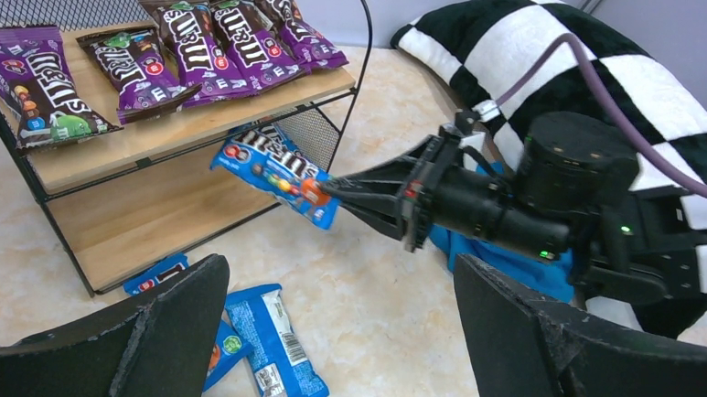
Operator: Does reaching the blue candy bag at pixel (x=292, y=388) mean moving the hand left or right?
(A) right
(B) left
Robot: B
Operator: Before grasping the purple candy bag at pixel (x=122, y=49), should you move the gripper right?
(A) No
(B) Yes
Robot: A
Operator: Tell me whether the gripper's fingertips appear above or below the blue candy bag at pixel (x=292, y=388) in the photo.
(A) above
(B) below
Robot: A
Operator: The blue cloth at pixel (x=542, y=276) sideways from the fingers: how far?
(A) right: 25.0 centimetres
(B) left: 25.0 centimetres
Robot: A
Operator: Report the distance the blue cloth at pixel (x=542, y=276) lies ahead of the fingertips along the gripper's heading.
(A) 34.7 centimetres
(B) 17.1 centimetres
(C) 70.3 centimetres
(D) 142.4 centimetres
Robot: B
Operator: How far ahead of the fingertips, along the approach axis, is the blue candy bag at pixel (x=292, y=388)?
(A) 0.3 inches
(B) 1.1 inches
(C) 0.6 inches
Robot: B
